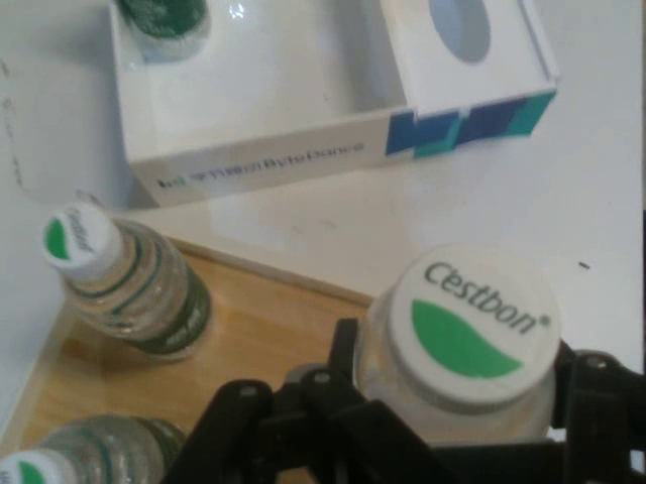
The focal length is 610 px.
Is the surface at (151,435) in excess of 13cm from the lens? yes
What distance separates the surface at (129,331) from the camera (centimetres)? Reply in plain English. The depth of the surface at (129,331) is 32.7cm.
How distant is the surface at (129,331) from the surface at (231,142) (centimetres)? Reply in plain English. The distance of the surface at (231,142) from the surface at (129,331) is about 14.7cm.
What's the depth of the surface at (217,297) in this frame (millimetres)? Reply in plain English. Relative to the camera, the surface at (217,297) sits at a depth of 449mm.
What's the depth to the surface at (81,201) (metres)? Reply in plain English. From where the picture was taken, the surface at (81,201) is about 0.481m away.
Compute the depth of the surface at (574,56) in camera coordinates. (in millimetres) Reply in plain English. In this image, the depth of the surface at (574,56) is roughly 517mm.
